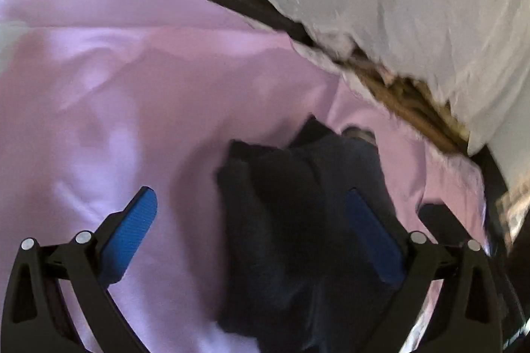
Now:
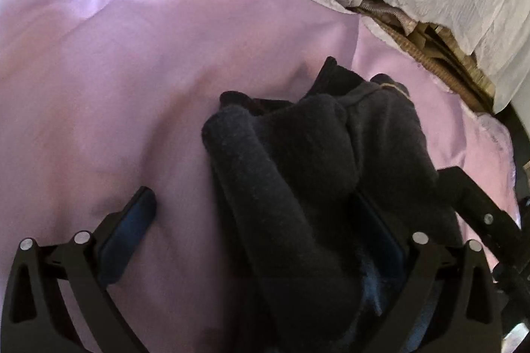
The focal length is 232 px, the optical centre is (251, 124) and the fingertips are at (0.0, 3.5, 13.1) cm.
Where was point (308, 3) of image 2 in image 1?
[300, 63]
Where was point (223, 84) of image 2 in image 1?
[229, 130]
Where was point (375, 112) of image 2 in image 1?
[340, 159]
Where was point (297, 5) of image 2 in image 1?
[291, 64]
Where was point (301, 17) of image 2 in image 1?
[293, 76]
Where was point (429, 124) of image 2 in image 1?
[391, 167]
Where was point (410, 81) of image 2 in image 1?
[378, 131]
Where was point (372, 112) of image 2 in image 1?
[337, 159]
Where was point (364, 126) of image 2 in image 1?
[329, 170]
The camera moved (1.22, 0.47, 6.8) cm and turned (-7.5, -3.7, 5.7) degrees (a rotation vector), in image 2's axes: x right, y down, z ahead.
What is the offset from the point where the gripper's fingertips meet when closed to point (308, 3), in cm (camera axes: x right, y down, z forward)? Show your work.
Match in image 1: (300, 63)
Lens distortion: too large to triangulate
Depth ≈ 26.4 cm
Right of the camera ≈ 7.3 cm
Down from the camera ≈ -15.7 cm
From the fingertips = (right, down, depth) - fingertips = (7.3, -15.7, 26.4) - (0.0, 3.5, 13.1) = (7.3, -19.2, 13.3) cm
Between the fingers? no
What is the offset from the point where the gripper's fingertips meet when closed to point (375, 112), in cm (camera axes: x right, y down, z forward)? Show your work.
Match in image 1: (340, 159)
Lens distortion: too large to triangulate
Depth ≈ 11.6 cm
Right of the camera ≈ 6.9 cm
Down from the camera ≈ -0.7 cm
From the fingertips = (right, down, depth) - fingertips = (6.9, -0.7, 11.6) - (0.0, 3.5, 13.1) = (6.9, -4.2, -1.5) cm
Between the fingers? no
